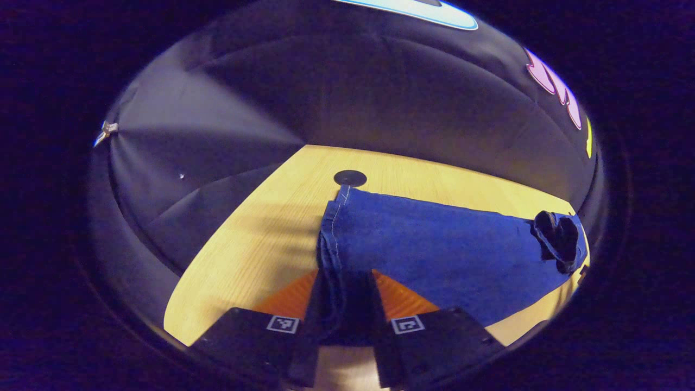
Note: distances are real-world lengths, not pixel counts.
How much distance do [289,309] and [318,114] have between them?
331 mm

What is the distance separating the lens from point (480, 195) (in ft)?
0.813

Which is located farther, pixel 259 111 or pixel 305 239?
pixel 259 111

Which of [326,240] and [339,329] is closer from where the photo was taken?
[339,329]

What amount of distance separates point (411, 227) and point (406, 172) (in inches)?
5.84

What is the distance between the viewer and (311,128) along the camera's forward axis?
323 mm

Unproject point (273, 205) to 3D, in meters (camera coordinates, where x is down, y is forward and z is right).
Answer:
(0.011, 0.216, -0.097)

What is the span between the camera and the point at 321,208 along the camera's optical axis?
21.3cm

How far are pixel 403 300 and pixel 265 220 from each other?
6.93 inches

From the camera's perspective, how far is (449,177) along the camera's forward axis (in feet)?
0.946

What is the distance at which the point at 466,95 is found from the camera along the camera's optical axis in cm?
18.9

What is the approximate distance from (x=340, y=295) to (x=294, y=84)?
344 millimetres

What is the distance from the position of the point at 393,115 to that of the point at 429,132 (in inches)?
3.08

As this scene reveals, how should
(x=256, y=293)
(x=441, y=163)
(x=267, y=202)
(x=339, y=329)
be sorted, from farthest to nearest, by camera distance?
(x=441, y=163)
(x=267, y=202)
(x=256, y=293)
(x=339, y=329)

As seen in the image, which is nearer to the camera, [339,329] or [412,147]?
[339,329]

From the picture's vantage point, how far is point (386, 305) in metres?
0.078

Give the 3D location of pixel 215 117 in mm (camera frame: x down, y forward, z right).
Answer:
(-178, 227, -253)

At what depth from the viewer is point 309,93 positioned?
0.249m

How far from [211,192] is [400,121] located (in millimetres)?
409

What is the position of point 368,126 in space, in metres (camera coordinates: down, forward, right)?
(-0.154, 0.300, 0.041)

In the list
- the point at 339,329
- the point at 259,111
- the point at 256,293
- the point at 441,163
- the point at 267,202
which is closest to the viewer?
the point at 339,329

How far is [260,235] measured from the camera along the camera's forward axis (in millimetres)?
174

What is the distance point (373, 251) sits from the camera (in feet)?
0.507
